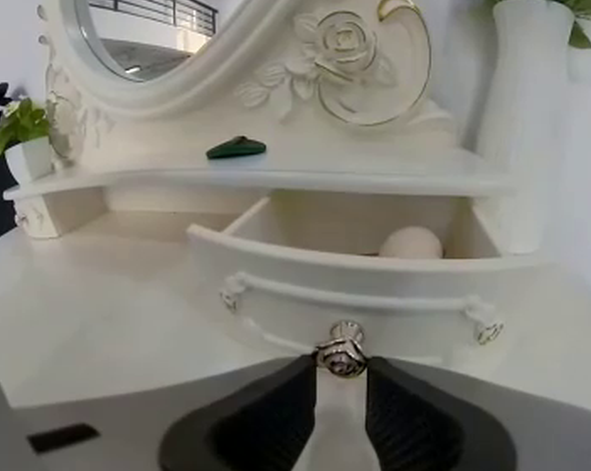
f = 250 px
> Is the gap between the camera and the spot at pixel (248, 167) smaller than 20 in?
Yes
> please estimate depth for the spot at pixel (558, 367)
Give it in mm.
102 mm
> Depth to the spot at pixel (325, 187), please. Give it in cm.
15.2 cm
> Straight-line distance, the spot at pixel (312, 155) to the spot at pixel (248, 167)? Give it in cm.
5.7 cm
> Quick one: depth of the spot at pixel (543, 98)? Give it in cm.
13.9 cm
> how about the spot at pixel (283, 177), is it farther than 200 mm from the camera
No
